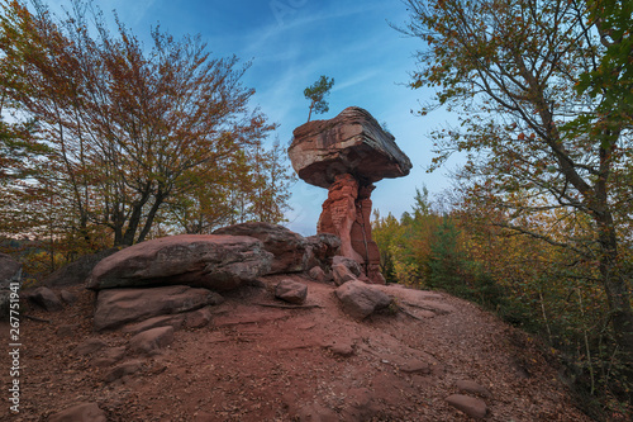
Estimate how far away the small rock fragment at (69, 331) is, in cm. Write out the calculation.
Endpoints: (56, 330), (78, 327)
True span ≈ 36.4 cm
Span in the image = √((78 - 56)² + (330 - 327)²) = 22 px
Focal length ≈ 270 px
Depth = focal length × true span / span in the image = 270 × 36.4 / 22 = 446.7 cm
